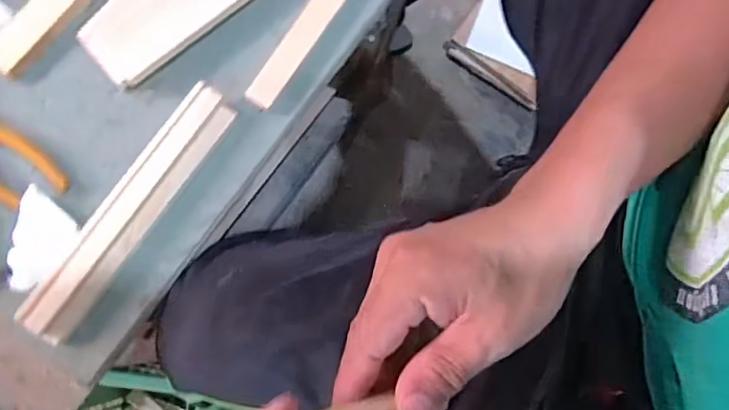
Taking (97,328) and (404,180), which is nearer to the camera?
(97,328)

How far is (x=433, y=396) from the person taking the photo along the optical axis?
248 mm

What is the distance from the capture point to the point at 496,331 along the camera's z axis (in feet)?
0.816

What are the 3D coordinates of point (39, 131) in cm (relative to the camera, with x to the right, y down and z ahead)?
(-26.8, -6.1, 42.5)

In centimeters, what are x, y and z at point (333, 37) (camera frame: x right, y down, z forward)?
(-2.9, -15.0, 48.8)

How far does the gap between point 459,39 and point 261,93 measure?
2.148 feet

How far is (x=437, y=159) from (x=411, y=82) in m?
0.151

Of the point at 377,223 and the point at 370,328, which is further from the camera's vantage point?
the point at 377,223

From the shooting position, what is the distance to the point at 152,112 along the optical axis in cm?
44.3

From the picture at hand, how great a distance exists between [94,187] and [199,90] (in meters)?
0.116

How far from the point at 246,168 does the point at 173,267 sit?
10.2 cm

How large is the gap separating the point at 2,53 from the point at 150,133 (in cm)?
14.3

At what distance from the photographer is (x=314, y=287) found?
0.396 meters

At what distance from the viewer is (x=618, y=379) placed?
40.0 centimetres

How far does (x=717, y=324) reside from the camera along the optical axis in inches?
10.58

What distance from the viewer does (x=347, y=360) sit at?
0.820 ft

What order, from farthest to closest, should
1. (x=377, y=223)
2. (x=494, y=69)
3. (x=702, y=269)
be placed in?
(x=494, y=69)
(x=377, y=223)
(x=702, y=269)

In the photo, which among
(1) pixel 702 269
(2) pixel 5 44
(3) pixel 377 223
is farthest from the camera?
(3) pixel 377 223

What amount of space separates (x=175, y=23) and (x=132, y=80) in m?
0.063

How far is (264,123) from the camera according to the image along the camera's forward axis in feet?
1.500

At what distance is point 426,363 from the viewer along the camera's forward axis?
0.827ft

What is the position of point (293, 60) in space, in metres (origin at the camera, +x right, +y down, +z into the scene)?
(-0.062, -0.123, 0.463)

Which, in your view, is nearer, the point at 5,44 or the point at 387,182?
the point at 5,44
